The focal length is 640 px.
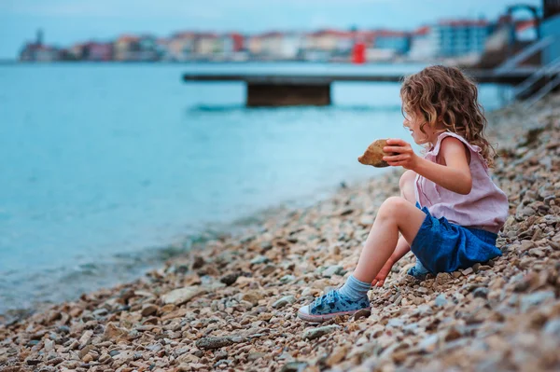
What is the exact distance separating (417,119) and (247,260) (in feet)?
8.21

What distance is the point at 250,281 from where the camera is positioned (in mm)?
4379

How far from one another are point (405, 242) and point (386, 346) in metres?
1.03

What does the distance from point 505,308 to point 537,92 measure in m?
17.2

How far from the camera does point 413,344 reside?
1.98m

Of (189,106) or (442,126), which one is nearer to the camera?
(442,126)

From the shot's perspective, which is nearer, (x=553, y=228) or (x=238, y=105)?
(x=553, y=228)

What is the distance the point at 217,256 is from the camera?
5484mm

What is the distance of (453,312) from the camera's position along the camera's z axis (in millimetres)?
2182

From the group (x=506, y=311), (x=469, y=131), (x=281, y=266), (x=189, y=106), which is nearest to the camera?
(x=506, y=311)

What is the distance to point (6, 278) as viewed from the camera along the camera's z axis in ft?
20.1

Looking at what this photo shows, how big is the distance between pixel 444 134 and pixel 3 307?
397 cm

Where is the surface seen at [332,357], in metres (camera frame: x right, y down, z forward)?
(0.18, 0.59, 2.21)

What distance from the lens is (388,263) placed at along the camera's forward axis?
3.00 metres

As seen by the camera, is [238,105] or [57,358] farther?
[238,105]

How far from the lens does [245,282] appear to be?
4.38m

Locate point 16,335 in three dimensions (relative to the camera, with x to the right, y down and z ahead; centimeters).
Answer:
(-175, 99, 424)

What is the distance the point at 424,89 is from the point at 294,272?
1.91 metres

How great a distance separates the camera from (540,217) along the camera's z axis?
10.9 ft

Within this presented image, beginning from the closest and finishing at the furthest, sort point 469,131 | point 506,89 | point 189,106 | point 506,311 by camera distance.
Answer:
point 506,311, point 469,131, point 506,89, point 189,106

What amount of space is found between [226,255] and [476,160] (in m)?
2.91

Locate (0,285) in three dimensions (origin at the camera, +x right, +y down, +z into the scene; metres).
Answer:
(-2.55, 0.91, 5.82)

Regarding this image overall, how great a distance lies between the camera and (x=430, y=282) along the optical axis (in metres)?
2.90
